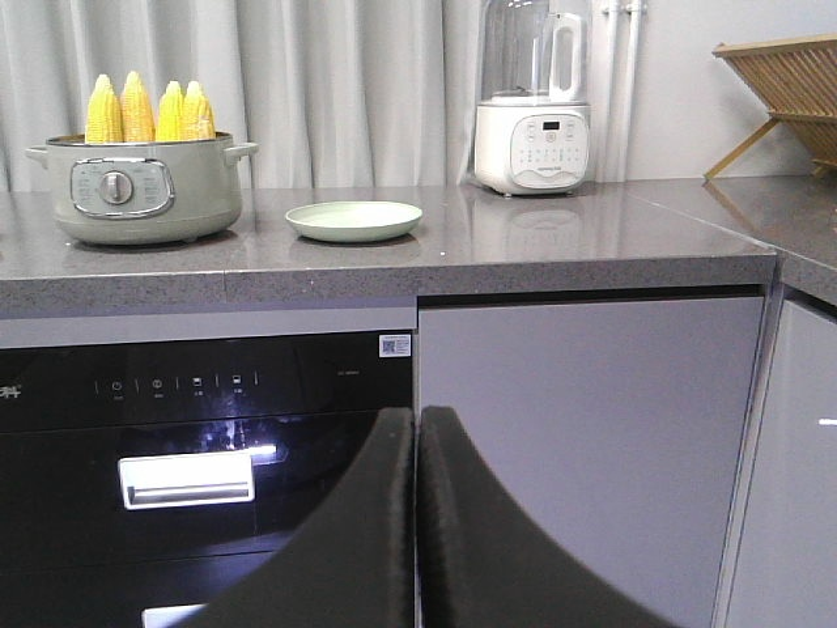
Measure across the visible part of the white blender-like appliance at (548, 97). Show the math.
True size ≈ 21.6 cm
Opposite edges: (481, 97), (586, 97)
Size in the image = 586 - 481 = 105 px
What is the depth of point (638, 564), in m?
0.979
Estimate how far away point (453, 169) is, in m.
1.403
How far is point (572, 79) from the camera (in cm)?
119.7
